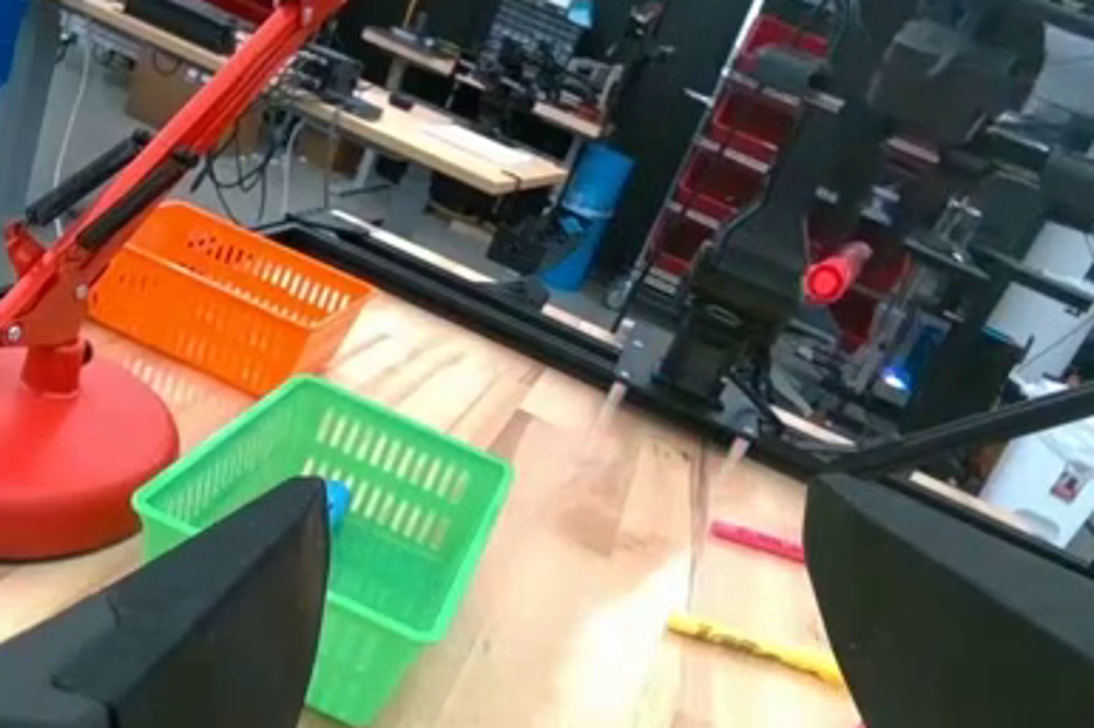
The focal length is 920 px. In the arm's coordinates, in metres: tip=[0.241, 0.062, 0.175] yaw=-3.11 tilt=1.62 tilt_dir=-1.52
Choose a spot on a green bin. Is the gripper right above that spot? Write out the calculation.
Green bin: pixel (433, 484)
Going straight down, the gripper lands: below the picture
Gap right in the picture ~ 0.013 m
Gap up in the picture ~ 0.303 m
Picture right, in the arm's axes = (cos(yaw), sin(yaw)) = (cos(-3.11), sin(-3.11)) = (-1.000, -0.032)
Picture up, in the arm's axes = (-sin(yaw), cos(yaw)) = (0.032, -1.000)
Move = gap right * picture right + gap up * picture up = 0.013 * (-1.000, -0.032) + 0.303 * (0.032, -1.000) = (-0.003, -0.303) m
New position = tip + move = (0.241, 0.062) + (-0.003, -0.303) = (0.238, -0.241) m
Distance to move = sqrt((-0.003)**2 + (-0.303)**2) = 0.303 m
Lined up (within 0.02 m)? 0.303 >= 0.02, so no
